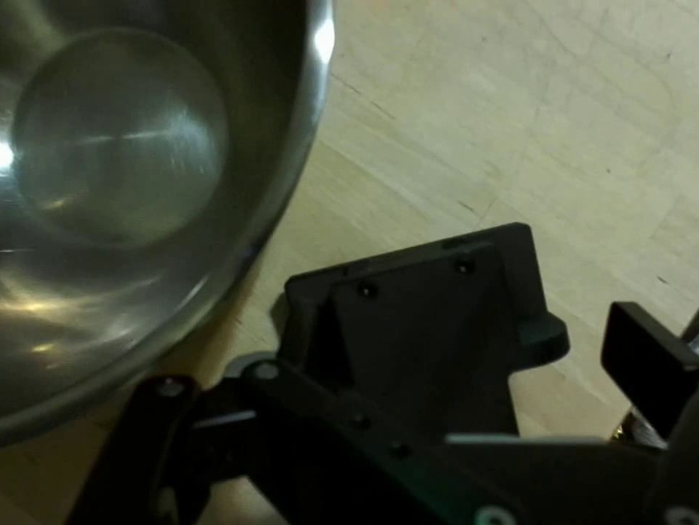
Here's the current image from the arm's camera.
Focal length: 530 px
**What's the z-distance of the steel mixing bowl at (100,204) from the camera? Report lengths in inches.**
about 9.5 inches

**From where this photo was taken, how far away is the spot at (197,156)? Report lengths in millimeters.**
about 241 millimeters

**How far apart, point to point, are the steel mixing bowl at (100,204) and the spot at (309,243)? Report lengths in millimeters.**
about 95 millimeters

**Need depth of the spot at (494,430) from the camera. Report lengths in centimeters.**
about 17.0 centimeters

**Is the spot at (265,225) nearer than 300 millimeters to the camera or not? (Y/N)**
Y

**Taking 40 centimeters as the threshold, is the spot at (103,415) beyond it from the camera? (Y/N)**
N

